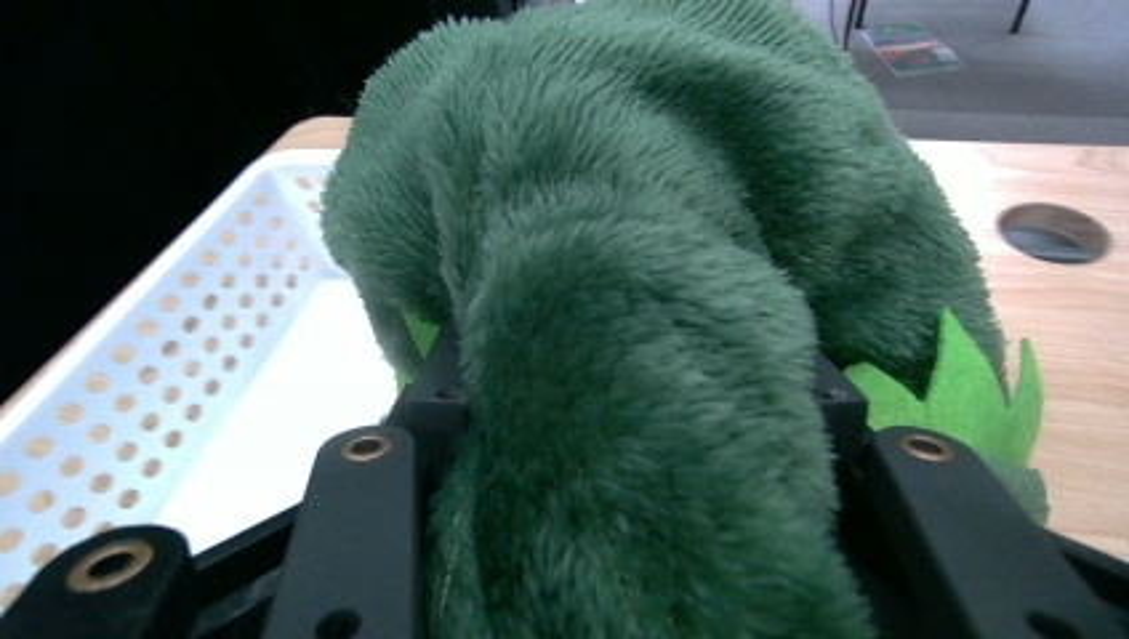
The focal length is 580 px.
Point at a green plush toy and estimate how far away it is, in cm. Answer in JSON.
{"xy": [632, 193], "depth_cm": 7.7}
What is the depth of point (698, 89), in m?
0.083
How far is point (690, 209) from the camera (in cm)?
7.8
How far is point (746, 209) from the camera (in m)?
0.085
